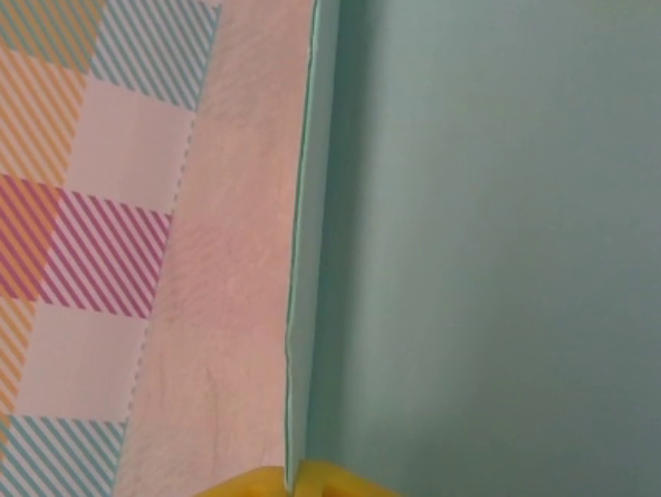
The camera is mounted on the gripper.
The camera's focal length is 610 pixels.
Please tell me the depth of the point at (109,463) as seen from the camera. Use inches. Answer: Around 18.8in.
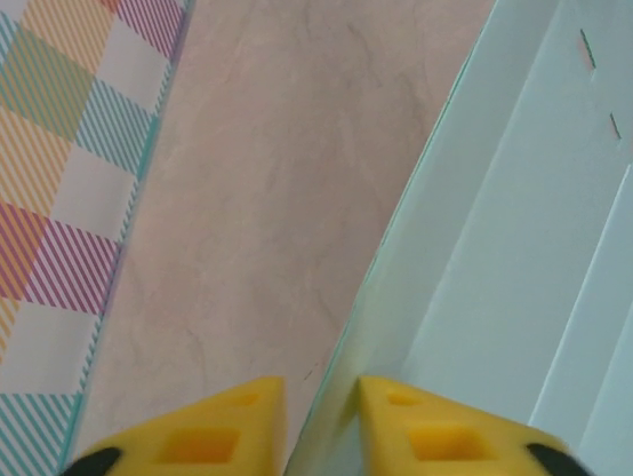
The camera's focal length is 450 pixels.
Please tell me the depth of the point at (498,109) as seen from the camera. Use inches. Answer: Around 4.6in.
